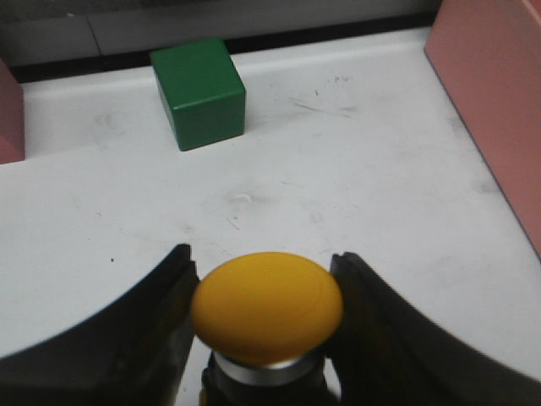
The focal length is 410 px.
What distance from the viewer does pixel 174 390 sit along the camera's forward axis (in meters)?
0.098

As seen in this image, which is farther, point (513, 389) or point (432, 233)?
point (432, 233)

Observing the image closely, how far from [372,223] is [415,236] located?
30mm

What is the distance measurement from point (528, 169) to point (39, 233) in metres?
0.312

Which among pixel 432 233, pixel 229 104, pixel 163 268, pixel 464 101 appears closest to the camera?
pixel 163 268

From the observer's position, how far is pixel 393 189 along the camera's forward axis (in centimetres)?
29.6

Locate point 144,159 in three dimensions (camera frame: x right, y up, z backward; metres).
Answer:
(-0.088, 0.017, -0.287)

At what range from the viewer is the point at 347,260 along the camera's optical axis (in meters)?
0.110

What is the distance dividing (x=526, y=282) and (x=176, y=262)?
0.849 feet

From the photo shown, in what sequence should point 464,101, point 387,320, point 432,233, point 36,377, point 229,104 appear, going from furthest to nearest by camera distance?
point 464,101 > point 432,233 > point 229,104 > point 387,320 > point 36,377

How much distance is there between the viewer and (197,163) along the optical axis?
29.0 cm

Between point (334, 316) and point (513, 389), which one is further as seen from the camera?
point (334, 316)

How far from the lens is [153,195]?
0.277 meters

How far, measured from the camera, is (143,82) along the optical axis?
0.314m

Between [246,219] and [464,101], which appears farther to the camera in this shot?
[464,101]

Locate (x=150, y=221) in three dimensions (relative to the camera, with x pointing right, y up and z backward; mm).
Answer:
(-78, -24, -269)

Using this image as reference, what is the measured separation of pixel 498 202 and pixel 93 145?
0.288 meters

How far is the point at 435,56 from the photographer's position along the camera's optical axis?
338mm

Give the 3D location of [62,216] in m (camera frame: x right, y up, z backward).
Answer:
(-0.132, -0.021, -0.265)

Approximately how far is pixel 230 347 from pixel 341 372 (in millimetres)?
33

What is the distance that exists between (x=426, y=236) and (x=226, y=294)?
0.703 feet

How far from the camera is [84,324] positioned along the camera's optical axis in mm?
77

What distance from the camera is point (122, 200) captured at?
0.898ft
